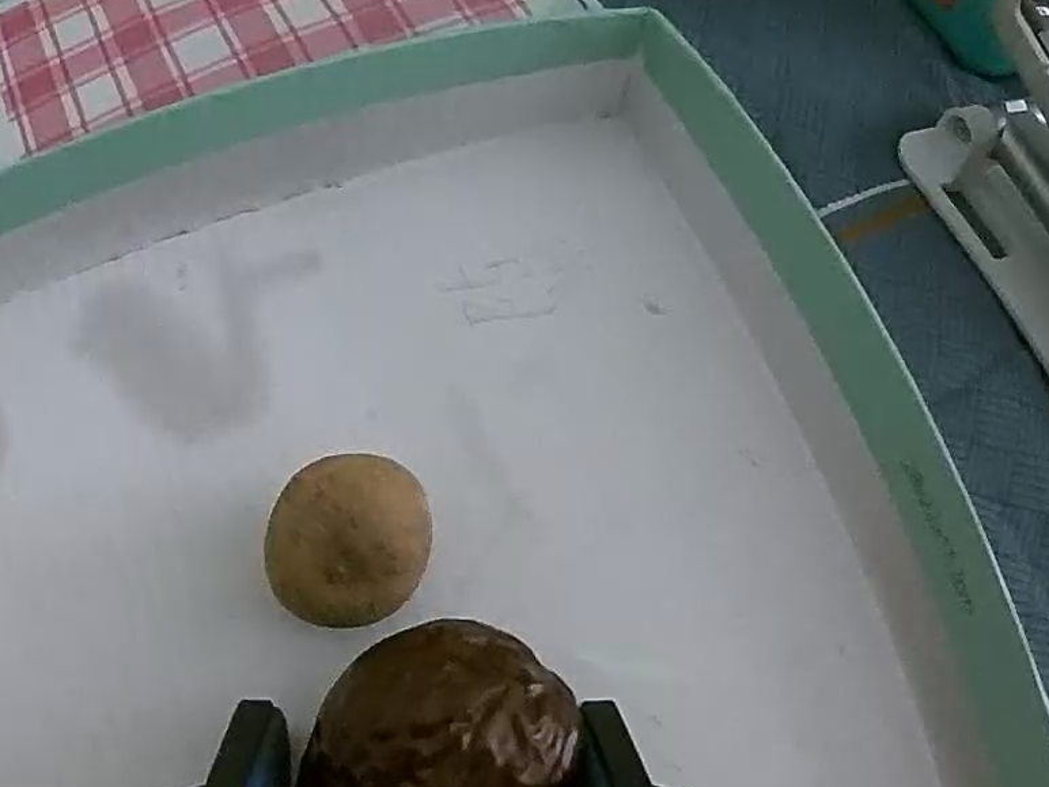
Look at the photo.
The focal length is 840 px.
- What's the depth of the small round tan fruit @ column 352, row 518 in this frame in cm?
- 11.6 cm
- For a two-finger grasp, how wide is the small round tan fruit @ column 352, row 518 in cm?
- 2.4 cm
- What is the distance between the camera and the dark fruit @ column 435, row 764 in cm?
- 9.8 cm
